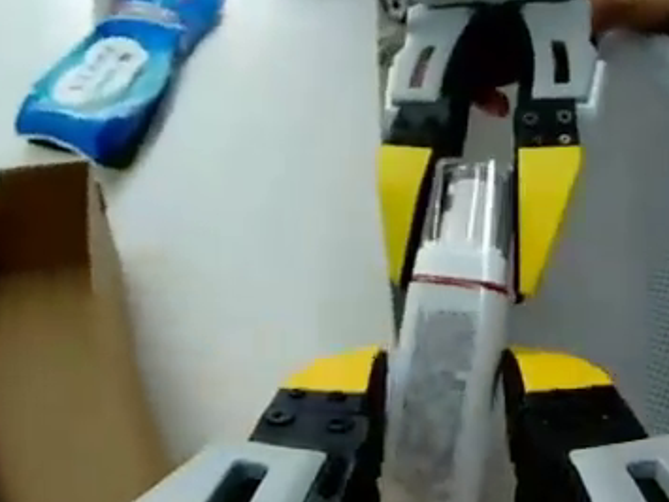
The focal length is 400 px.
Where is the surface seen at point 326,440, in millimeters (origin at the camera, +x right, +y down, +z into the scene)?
(-4, 38, 74)

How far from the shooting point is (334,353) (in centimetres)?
25.8

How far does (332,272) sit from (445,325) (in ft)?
0.615

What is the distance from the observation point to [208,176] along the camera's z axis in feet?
1.007

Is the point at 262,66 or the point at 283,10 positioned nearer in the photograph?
the point at 262,66

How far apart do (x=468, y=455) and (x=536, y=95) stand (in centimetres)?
12.1

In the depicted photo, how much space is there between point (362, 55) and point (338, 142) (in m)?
0.189

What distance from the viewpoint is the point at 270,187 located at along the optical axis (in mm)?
320

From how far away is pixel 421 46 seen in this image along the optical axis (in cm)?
15.1

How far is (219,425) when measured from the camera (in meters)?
0.213

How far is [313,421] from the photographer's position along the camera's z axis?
0.080 meters

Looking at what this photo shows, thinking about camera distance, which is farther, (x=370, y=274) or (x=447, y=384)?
(x=370, y=274)

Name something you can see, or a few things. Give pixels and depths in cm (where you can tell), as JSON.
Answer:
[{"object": "clear pump bottle", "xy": [445, 385]}, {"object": "white tabletop", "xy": [238, 216], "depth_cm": 29.6}]

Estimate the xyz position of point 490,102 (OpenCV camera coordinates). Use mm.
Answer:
(75, -72, 174)

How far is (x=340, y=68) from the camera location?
44.7 centimetres

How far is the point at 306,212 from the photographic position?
1.036 ft

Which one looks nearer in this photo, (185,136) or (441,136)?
(441,136)

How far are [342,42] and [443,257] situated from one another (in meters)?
0.463
